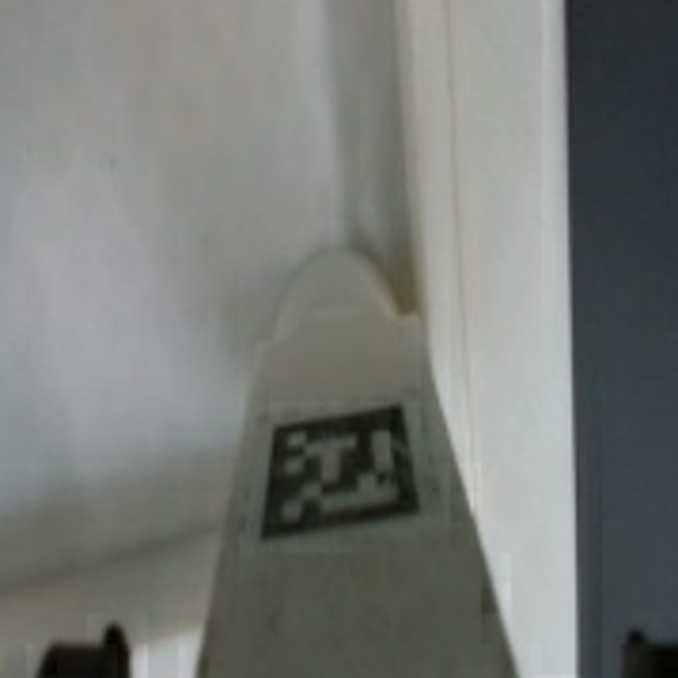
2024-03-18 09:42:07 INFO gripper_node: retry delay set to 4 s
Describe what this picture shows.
A pale, tapering piece with a rounded tip and a black-and-white square marker points into a whitish area, with a white edge and a dark grey strip on the right.

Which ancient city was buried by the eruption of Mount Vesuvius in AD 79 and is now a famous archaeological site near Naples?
Pompeii was buried by that eruption.

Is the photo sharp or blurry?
The photo is rather blurry, with soft edges and little fine detail.

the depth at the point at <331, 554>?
2.9 inches

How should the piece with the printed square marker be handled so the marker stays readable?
Hold it by the sides, keeping the marker uncovered.

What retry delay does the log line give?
The retry delay is 4 s.

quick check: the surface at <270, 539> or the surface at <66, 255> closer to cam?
the surface at <270, 539>

